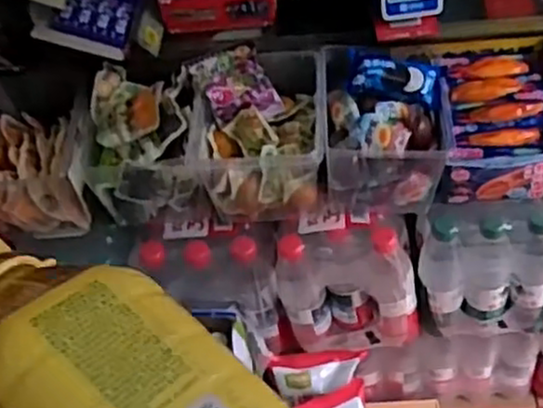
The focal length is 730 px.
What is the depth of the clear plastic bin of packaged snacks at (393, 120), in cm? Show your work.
Edge pixels: (383, 53), (383, 212)
True size ≈ 20.3 cm
Size in pixels = 212 - 53 = 159 px
Distance = focal length * true size / size in pixels = 730 * 20.3 / 159 = 93.2 cm
